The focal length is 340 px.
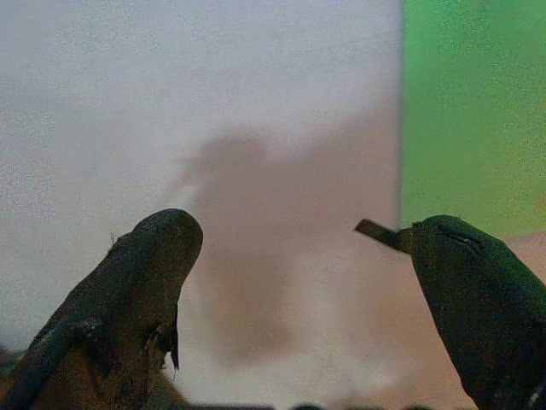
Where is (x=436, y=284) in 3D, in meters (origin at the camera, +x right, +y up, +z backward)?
(0.042, -0.020, -0.087)

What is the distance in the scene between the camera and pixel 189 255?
0.318 ft

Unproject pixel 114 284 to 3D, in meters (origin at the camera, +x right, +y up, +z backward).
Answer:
(-0.030, -0.015, -0.065)

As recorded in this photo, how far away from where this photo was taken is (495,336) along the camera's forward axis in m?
0.065

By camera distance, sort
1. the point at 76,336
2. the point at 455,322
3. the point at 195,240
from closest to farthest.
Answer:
the point at 76,336, the point at 455,322, the point at 195,240

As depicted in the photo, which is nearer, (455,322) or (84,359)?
(84,359)

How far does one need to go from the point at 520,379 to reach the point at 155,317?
7.1 cm

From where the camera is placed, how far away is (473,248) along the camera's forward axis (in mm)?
74

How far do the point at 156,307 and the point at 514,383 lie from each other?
7.1 centimetres

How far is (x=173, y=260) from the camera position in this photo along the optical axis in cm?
8.5

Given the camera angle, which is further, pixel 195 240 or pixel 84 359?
pixel 195 240

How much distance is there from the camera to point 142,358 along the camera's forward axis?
69mm

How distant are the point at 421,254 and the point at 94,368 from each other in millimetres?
83

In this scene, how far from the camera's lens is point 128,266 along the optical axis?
0.069 meters

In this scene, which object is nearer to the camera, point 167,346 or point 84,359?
point 84,359

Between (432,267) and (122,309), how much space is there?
0.075m

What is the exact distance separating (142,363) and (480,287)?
71 mm

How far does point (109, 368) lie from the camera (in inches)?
2.39

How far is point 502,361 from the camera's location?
63 mm

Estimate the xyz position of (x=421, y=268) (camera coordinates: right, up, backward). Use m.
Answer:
(0.042, -0.018, -0.095)

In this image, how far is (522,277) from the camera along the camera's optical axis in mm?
65

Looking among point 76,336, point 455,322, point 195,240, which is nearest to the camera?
point 76,336
